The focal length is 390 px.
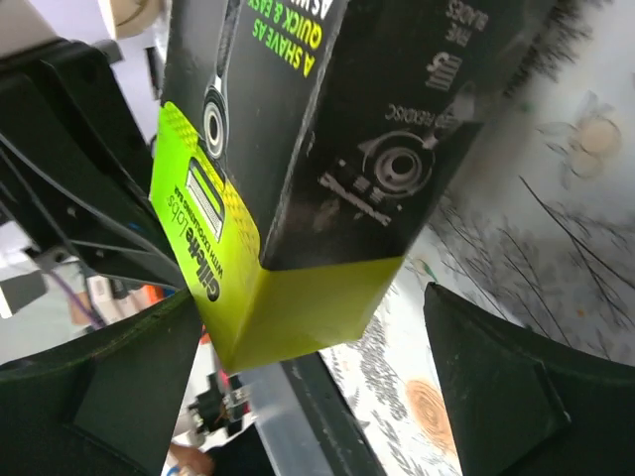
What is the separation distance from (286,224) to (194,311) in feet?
0.209

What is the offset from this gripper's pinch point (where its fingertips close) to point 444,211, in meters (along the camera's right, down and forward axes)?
(0.053, -0.032, 0.010)

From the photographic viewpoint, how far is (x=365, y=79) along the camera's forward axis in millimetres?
75

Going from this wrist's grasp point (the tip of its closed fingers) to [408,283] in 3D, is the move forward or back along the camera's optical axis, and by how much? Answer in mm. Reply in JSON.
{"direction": "forward", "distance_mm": 46}

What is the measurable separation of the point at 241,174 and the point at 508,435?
0.087 meters

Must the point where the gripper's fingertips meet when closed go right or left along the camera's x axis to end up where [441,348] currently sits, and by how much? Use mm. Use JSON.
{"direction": "right", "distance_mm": 42}

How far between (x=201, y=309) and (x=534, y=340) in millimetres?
98

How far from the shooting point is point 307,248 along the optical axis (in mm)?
96

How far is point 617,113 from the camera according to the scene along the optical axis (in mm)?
96

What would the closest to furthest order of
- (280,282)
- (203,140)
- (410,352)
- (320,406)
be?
(280,282) < (203,140) < (410,352) < (320,406)

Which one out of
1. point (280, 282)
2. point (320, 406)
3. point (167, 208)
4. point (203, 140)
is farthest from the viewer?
point (320, 406)

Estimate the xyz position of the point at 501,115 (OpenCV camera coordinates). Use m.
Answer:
(0.059, -0.041, 0.124)

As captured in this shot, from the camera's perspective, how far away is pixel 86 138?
167 mm

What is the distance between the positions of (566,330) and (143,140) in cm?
18.7

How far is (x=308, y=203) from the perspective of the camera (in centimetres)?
8.8

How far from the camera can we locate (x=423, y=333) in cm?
19.6

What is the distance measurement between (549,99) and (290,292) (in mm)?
91

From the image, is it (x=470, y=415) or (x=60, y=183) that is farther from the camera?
(x=60, y=183)

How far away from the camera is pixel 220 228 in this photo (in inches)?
4.53

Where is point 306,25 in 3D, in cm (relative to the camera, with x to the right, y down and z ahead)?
(-0.2, -4.1, 7.4)

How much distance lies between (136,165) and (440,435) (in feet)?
0.678

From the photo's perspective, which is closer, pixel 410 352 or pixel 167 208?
pixel 167 208

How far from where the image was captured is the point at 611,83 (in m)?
0.096

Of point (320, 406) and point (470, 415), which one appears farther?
point (320, 406)

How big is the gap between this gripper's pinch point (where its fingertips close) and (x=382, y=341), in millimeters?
103

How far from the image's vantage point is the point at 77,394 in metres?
0.070

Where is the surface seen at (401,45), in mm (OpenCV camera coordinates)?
(16, -37, 73)
